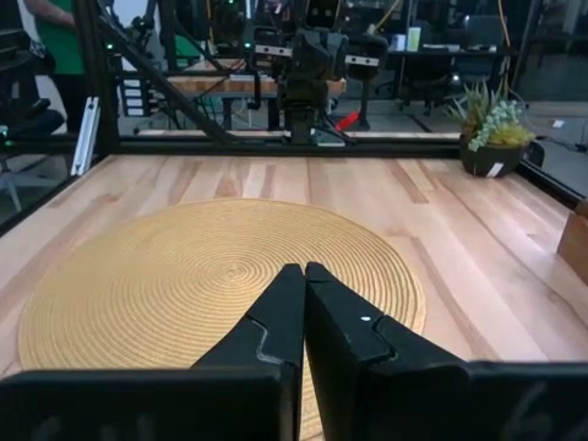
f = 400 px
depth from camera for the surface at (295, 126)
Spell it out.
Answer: Seventy-three centimetres.
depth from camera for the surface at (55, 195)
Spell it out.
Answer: Fifty-six centimetres.
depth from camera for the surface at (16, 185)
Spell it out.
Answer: Two hundred forty-eight centimetres.
